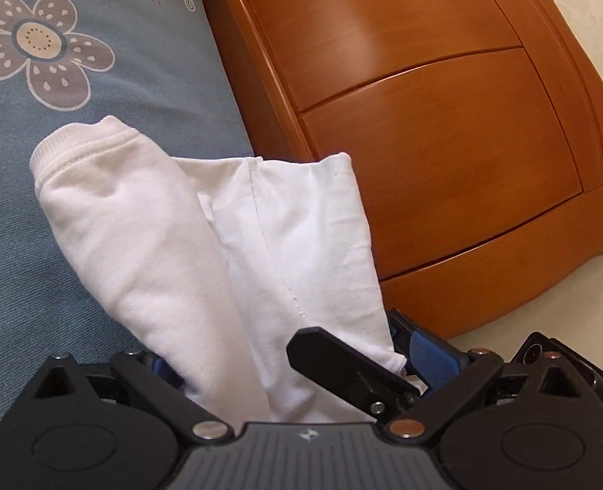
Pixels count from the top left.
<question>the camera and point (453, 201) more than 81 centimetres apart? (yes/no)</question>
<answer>no</answer>
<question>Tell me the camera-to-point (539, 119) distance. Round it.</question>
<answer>39 centimetres</answer>
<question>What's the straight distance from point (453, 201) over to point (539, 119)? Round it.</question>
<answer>21 centimetres</answer>
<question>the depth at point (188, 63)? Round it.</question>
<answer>36 centimetres</answer>
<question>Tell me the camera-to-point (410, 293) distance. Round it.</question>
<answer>43 centimetres</answer>
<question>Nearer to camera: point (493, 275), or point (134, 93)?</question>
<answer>point (134, 93)</answer>
